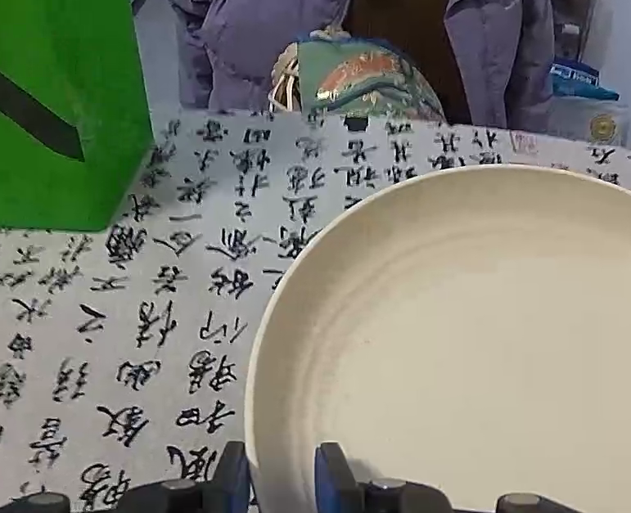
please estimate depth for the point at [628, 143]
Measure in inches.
Roughly 56.0 in
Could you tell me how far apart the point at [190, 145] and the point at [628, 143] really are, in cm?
Roughly 136.8 cm
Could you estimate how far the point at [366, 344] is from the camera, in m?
Roughly 0.198 m
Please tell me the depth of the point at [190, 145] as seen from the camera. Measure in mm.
Roughly 415 mm
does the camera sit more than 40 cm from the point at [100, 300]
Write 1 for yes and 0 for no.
0
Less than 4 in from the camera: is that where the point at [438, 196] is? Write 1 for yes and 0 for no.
0
